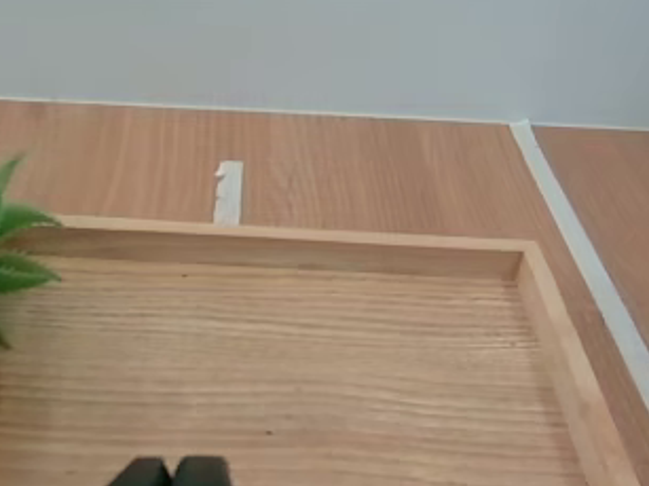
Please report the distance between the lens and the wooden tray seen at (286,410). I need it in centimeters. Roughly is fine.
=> About 28cm
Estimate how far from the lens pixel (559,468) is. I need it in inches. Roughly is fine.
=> About 11in
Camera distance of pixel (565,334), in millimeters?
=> About 300mm
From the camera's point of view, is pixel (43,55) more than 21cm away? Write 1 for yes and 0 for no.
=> 1
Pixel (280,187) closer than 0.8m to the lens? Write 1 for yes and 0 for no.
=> 1
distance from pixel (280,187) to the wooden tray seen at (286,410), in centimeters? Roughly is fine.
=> About 16cm
